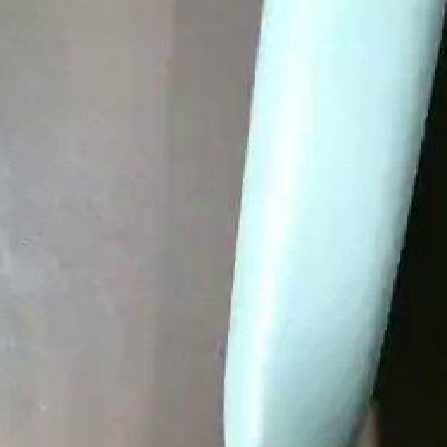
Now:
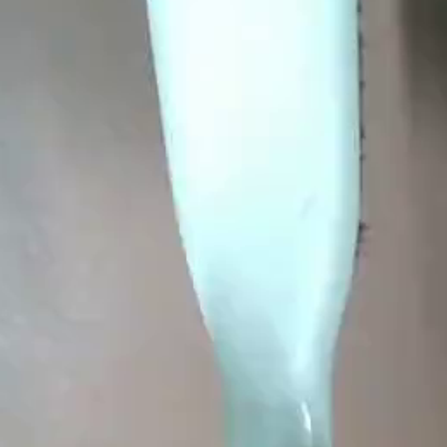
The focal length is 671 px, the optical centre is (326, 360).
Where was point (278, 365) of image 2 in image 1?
moved
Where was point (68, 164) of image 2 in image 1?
out of view
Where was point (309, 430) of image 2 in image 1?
moved
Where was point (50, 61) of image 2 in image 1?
out of view
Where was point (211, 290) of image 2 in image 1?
moved
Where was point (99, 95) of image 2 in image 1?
out of view
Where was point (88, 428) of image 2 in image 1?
out of view
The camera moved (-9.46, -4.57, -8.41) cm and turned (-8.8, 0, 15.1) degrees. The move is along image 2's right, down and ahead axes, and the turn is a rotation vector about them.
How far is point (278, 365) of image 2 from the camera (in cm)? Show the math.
Match in image 1: it moved, so can't triangulate
Depth by eye ≈ 12.3 cm
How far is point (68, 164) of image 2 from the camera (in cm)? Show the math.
Match in image 1: out of view, so can't triangulate
Depth by eye ≈ 25.4 cm
